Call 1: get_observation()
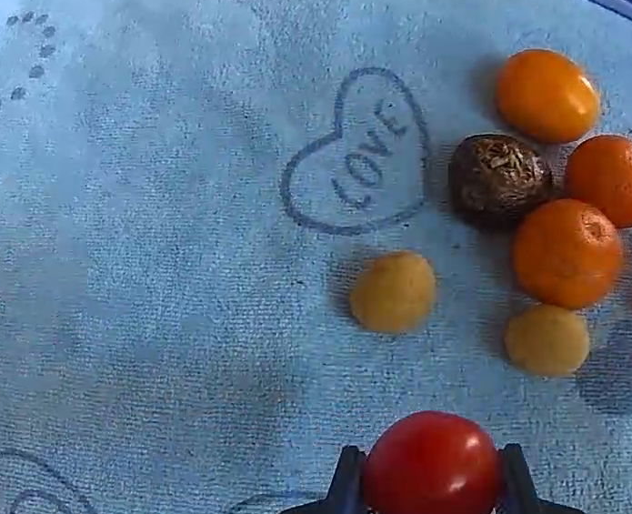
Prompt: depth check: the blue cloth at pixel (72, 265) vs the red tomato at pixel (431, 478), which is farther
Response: I think the blue cloth.

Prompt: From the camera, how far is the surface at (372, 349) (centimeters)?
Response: Close to 18.7 cm.

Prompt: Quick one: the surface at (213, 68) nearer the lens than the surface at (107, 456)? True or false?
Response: false

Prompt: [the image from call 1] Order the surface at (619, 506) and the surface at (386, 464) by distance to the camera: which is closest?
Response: Looks like the surface at (386, 464).

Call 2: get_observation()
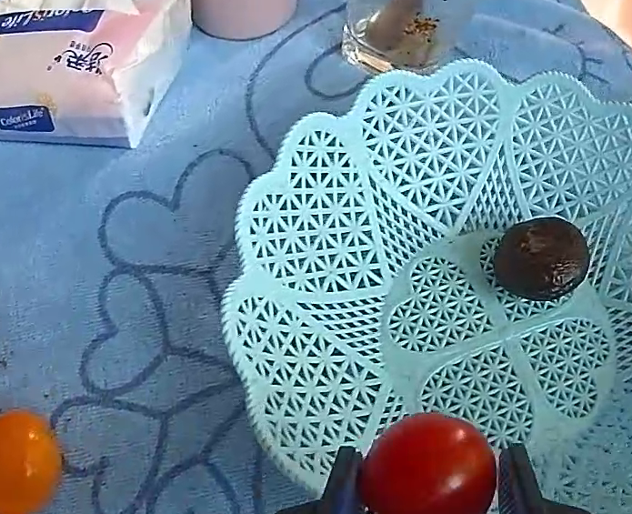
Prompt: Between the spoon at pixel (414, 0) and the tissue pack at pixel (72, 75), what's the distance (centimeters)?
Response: Around 16.6 cm, point to point.

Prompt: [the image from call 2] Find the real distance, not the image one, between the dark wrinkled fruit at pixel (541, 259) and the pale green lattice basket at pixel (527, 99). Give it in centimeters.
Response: Best guess: 7.8 cm.

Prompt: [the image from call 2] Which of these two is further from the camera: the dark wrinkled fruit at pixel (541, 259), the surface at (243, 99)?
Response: the surface at (243, 99)

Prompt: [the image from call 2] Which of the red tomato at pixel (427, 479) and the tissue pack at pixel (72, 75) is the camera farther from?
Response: The more distant is the tissue pack.

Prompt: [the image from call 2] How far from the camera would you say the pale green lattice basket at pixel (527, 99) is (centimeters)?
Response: The camera is 23.5 cm from the pale green lattice basket at pixel (527, 99).

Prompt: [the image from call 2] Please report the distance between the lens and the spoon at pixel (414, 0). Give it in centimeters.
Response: 25.1 cm or so.

